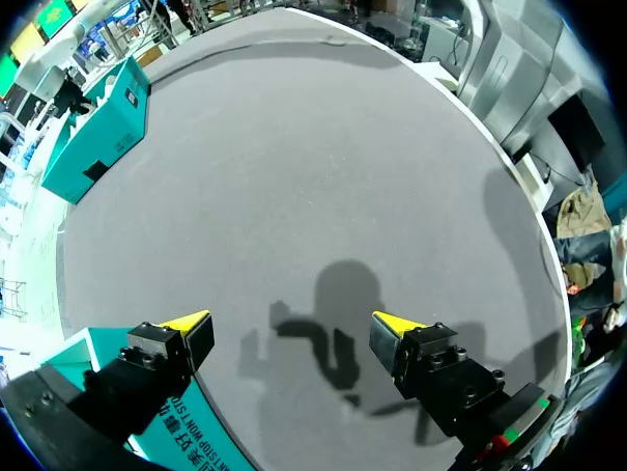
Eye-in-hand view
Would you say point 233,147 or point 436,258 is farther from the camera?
point 233,147

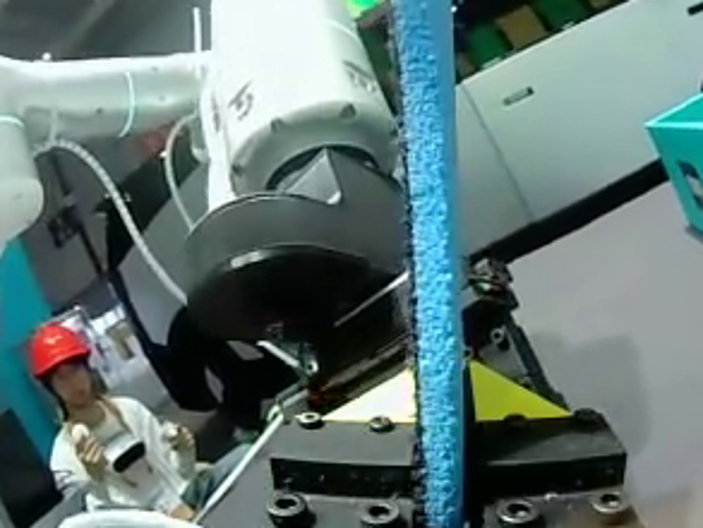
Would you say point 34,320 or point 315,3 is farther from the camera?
point 34,320

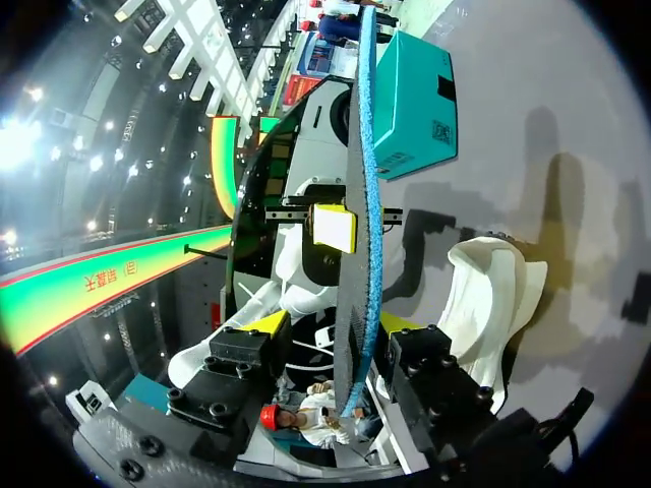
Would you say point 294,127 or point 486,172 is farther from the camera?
point 294,127

